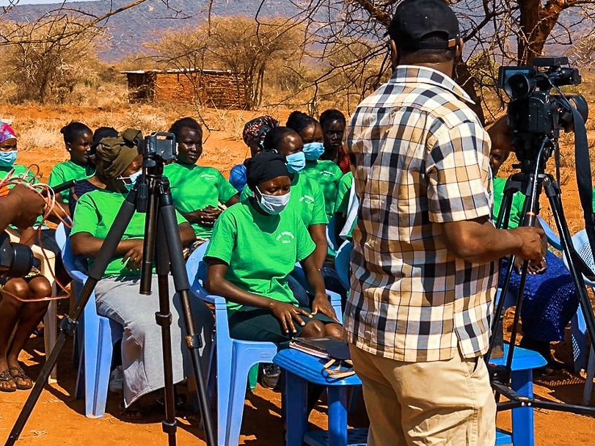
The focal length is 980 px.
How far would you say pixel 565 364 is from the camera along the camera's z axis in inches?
257

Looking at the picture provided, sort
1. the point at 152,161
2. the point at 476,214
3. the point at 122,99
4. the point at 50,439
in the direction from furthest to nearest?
1. the point at 122,99
2. the point at 50,439
3. the point at 152,161
4. the point at 476,214

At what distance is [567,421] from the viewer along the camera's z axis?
18.2 ft

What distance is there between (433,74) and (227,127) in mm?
19435

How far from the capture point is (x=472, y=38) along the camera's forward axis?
603cm

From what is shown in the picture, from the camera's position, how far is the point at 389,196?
8.88 feet

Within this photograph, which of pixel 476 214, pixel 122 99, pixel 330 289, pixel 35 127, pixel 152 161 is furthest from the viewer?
pixel 122 99

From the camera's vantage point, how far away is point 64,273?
6.87 meters

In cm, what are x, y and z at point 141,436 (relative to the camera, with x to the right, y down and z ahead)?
(-82, 112, 517)

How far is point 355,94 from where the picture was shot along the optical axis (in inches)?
289

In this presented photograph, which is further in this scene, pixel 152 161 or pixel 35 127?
pixel 35 127

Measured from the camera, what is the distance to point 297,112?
780 centimetres

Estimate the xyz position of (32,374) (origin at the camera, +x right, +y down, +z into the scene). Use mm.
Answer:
(-1663, 953, 6125)

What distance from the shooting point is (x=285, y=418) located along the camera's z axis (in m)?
4.75

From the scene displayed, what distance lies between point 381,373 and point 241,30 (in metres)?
27.8

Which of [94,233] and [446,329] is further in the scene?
[94,233]

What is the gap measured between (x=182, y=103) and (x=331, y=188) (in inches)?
858

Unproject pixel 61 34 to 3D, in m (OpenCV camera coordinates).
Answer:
(-1.11, -0.89, 4.54)

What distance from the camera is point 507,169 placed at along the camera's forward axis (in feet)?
55.3

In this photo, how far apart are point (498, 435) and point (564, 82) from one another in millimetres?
1872

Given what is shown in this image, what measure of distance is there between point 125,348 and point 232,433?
84cm

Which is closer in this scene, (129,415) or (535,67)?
(535,67)

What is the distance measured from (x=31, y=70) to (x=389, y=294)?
11.0 feet
